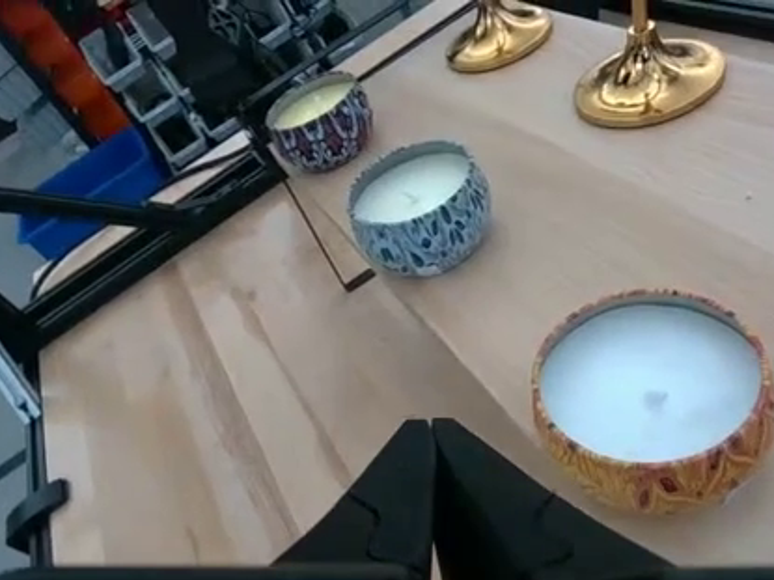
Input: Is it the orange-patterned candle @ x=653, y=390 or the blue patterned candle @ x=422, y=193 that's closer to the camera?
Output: The orange-patterned candle.
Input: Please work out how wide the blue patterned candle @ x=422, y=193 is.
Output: Around 0.057 metres.
